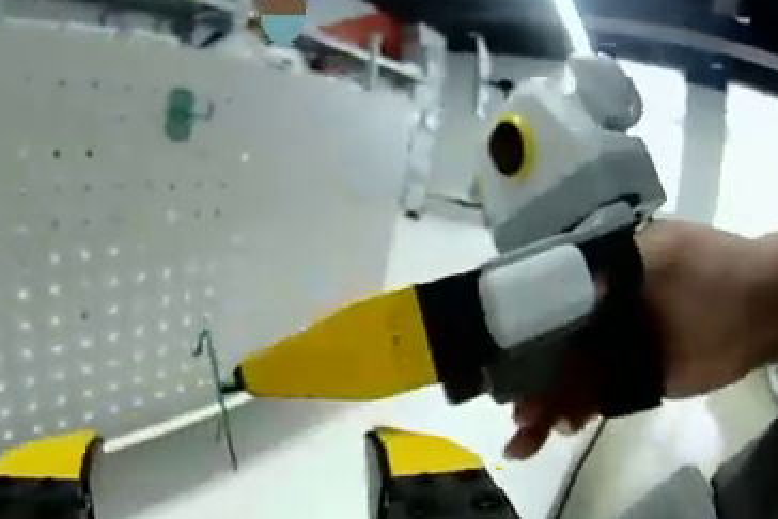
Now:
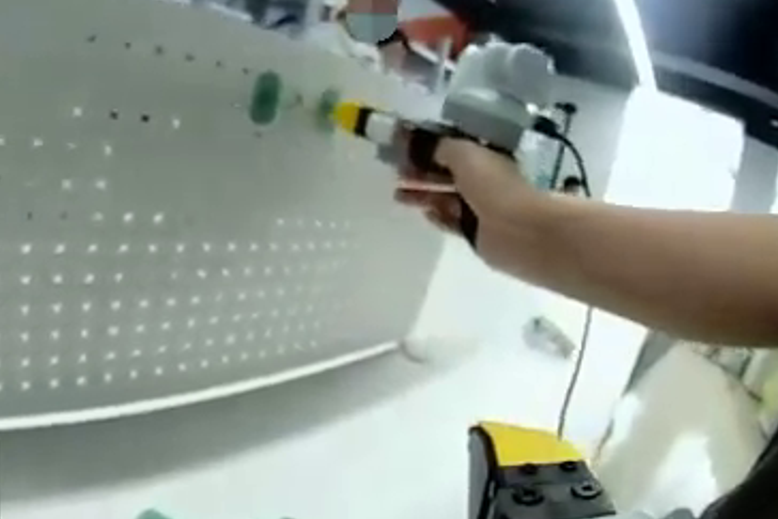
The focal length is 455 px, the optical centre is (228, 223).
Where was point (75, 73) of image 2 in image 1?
out of view
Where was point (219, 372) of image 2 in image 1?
[177, 402]
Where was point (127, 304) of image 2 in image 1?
[68, 346]
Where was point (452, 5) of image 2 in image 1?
[378, 1]
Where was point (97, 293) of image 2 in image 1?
[36, 339]
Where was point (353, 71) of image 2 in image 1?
[270, 76]
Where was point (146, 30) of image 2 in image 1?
[48, 63]
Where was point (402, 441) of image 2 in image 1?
hidden
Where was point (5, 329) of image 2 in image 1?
out of view
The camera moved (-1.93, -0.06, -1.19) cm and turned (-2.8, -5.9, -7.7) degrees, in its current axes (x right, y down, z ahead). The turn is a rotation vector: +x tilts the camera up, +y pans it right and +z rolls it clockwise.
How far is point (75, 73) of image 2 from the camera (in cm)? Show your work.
Same point in image 1: out of view, so can't triangulate
Estimated depth: about 28.5 cm
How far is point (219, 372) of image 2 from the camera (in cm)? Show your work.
Same point in image 1: (177, 402)
Lens distortion: too large to triangulate
Estimated depth: about 46.5 cm
